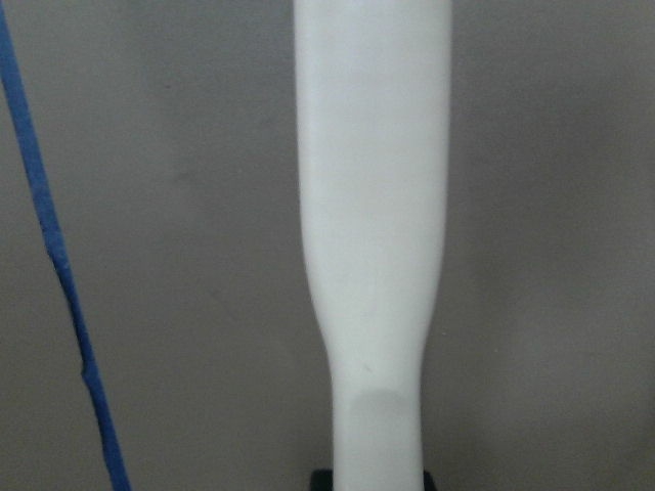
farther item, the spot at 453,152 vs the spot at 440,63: The spot at 453,152.
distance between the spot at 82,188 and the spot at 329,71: 6.2in.
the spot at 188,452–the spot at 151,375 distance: 1.8in.
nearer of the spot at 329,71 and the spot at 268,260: The spot at 329,71.
